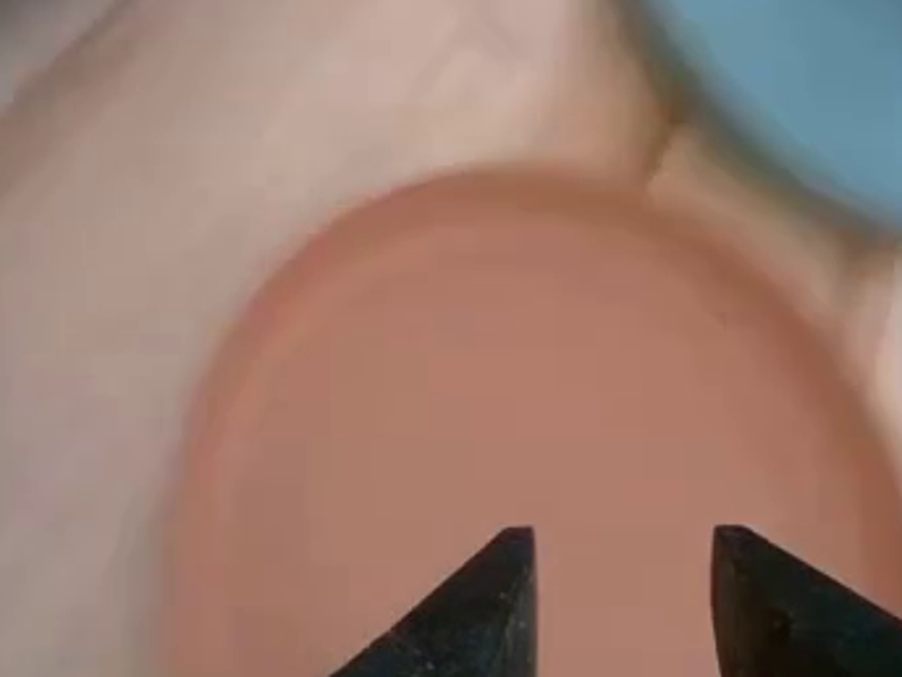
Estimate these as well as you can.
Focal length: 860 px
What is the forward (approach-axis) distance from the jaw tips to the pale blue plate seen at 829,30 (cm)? 20.7
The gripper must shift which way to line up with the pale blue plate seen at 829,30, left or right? right
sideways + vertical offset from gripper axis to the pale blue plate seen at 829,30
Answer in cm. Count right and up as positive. (7.9, 7.5)
